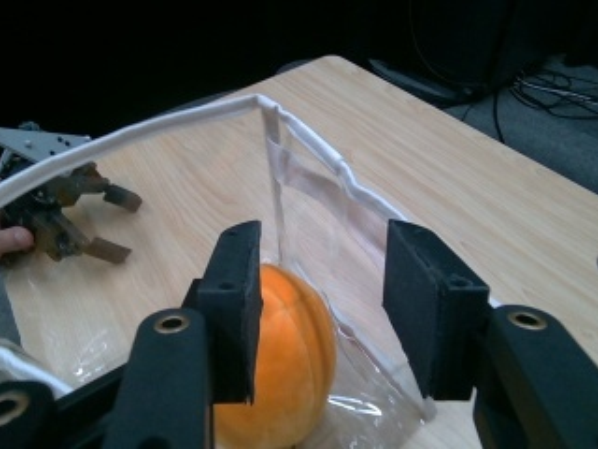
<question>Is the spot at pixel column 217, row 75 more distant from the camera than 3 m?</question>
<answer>no</answer>
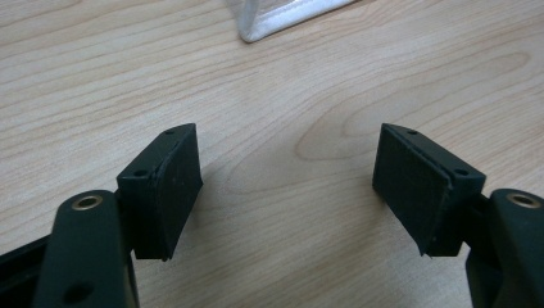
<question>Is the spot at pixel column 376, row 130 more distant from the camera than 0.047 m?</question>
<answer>yes</answer>
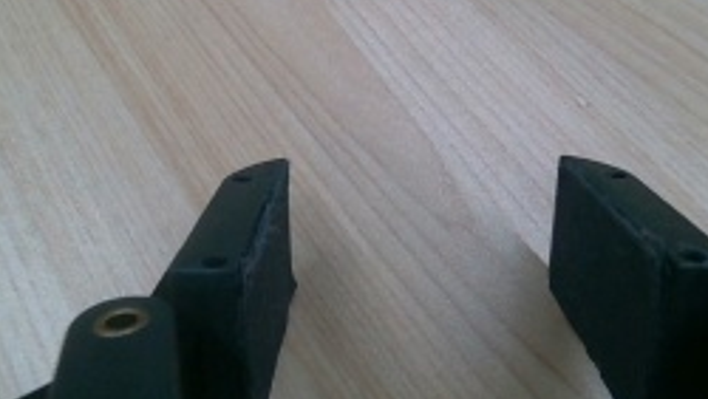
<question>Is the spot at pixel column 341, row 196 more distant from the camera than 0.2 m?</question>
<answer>no</answer>
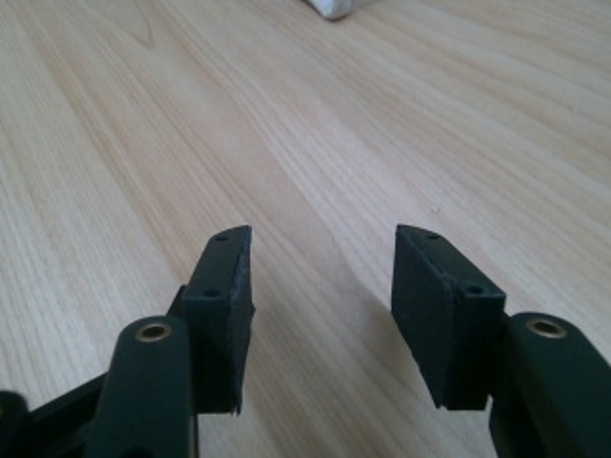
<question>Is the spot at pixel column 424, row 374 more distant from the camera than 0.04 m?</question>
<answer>yes</answer>
